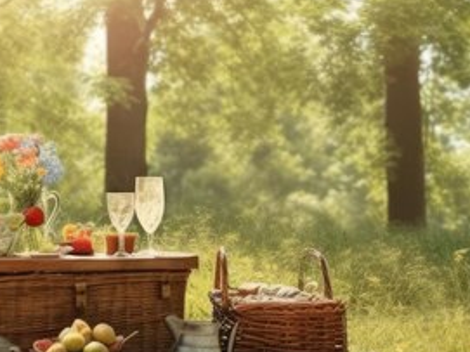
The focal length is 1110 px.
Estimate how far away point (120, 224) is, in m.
5.918
